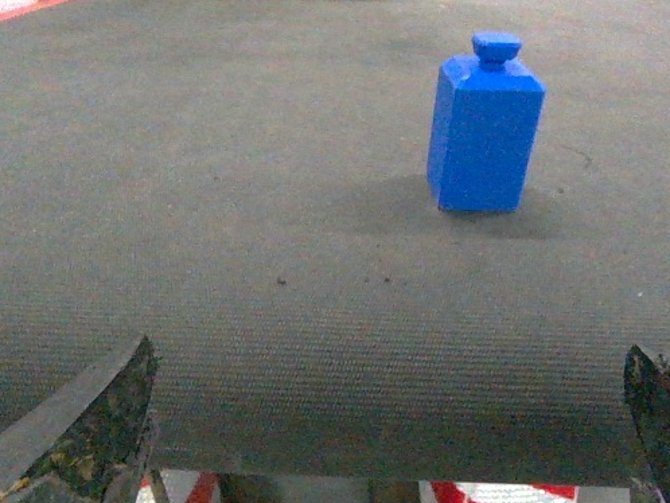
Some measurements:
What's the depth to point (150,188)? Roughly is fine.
approx. 32 centimeters

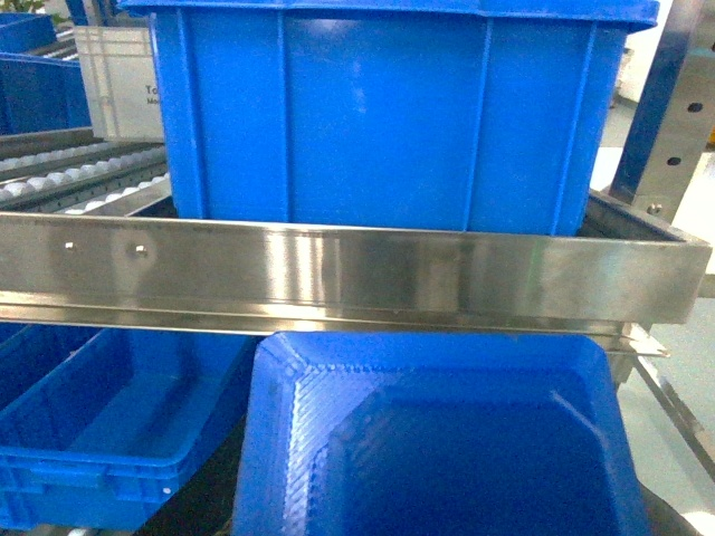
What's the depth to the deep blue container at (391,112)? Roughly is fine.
approx. 31 centimeters

